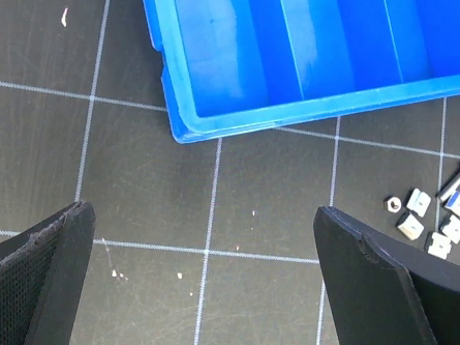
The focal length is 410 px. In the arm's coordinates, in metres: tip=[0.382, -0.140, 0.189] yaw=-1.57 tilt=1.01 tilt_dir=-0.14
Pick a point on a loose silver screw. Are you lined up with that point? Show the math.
Loose silver screw: at (458, 181)
Going straight down, the gripper lands at: (157, 217)
Error right in the image: about 0.276 m
Error up in the image: about 0.033 m
Image right, in the arm's axes = (cos(yaw), sin(yaw)) = (cos(-1.57), sin(-1.57)) = (0.001, -1.000)
Image up, in the arm's axes = (-sin(yaw), cos(yaw)) = (1.000, 0.001)
Move = error right * image right + error up * image up = 0.276 * (0.001, -1.000) + 0.033 * (1.000, 0.001) = (0.033, -0.276) m
Goal = tip + move = (0.382, -0.140) + (0.033, -0.276) = (0.415, -0.416) m
Distance to move = sqrt(0.033^2 + (-0.276)^2) = 0.278 m
Lined up (within 0.02 m)? 0.278 >= 0.02, so no
